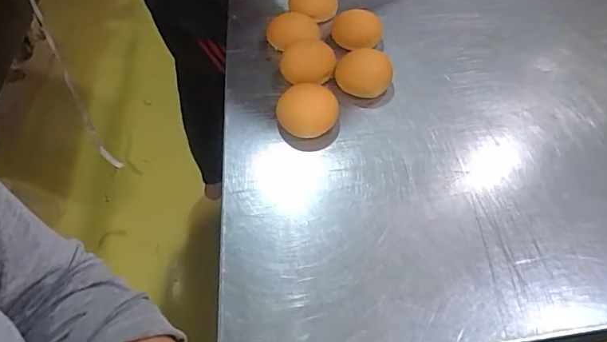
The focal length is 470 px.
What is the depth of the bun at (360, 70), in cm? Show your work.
Edge pixels: (334, 73), (393, 73)
Physical span ≈ 9.4 cm
Apparent span = 393 - 334 = 59 px
Distance from the camera = focal length × physical span / apparent span = 470 × 9.4 / 59 = 74.9 cm
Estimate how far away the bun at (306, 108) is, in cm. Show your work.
Edge pixels: (275, 111), (338, 111)
Physical span ≈ 9.2 cm
Apparent span = 338 - 275 = 63 px
Distance from the camera = focal length × physical span / apparent span = 470 × 9.2 / 63 = 68.6 cm
